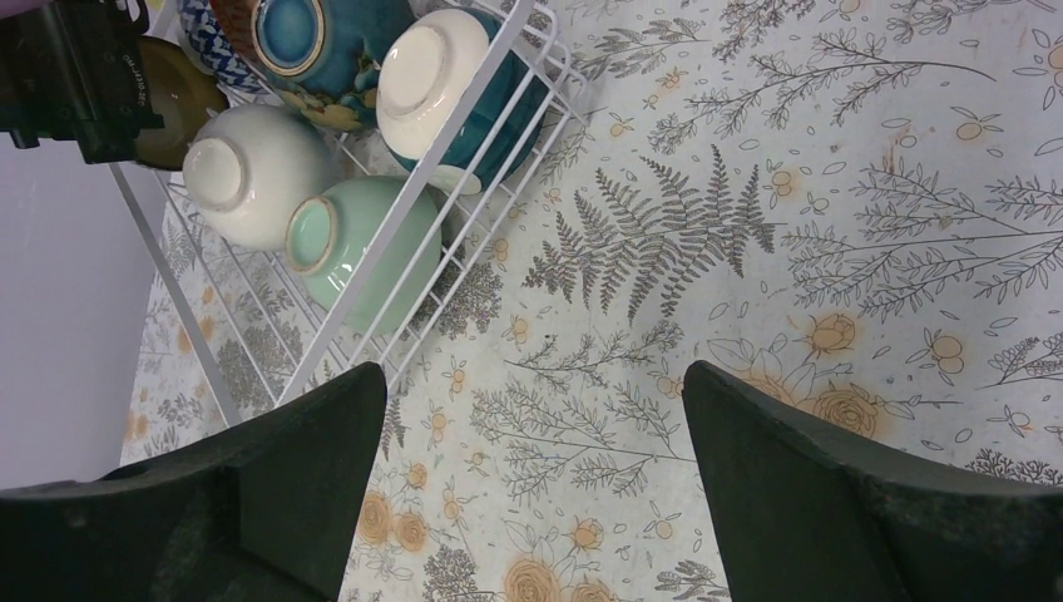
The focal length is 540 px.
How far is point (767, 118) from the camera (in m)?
0.29
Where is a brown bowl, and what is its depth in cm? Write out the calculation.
Location: (182, 88)
Opposite edges: (181, 168), (184, 53)
Size in pixels = sqrt((184 - 181)^2 + (168 - 53)^2) = 115 px
Real size: about 8.9 cm
Depth = focal length * real size / size in pixels = 540 * 8.9 / 115 = 41.8 cm
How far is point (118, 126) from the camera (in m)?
0.31
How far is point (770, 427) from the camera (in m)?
0.10
